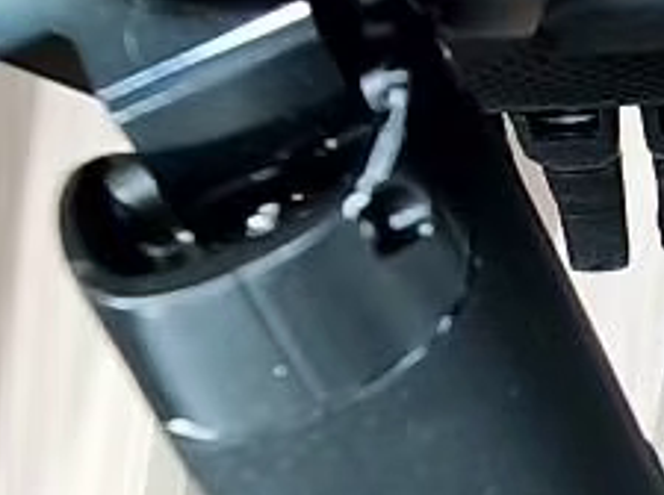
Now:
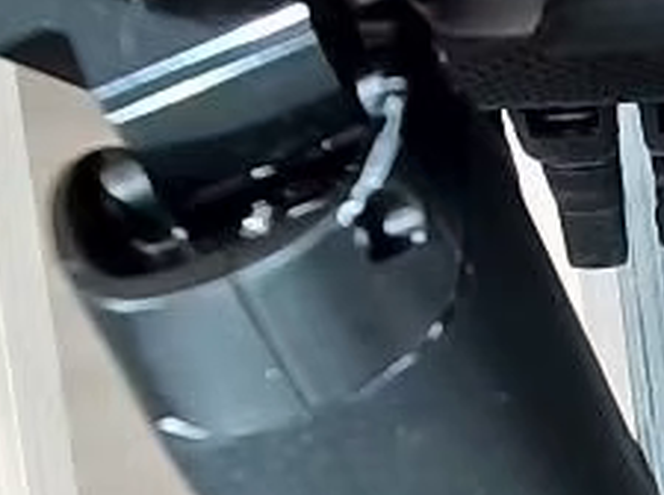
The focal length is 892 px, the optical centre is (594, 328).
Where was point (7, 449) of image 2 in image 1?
hidden
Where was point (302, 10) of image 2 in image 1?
on the gripper
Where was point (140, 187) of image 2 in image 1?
on the gripper
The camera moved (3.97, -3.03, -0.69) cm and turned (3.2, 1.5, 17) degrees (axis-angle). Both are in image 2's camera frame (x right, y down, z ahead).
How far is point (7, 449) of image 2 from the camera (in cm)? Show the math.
Same point in image 1: hidden, so can't triangulate
Estimated depth: about 28.0 cm
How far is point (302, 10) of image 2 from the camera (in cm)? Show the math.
Same point in image 1: it moves with the camera, so can't triangulate
Estimated depth: about 5.5 cm
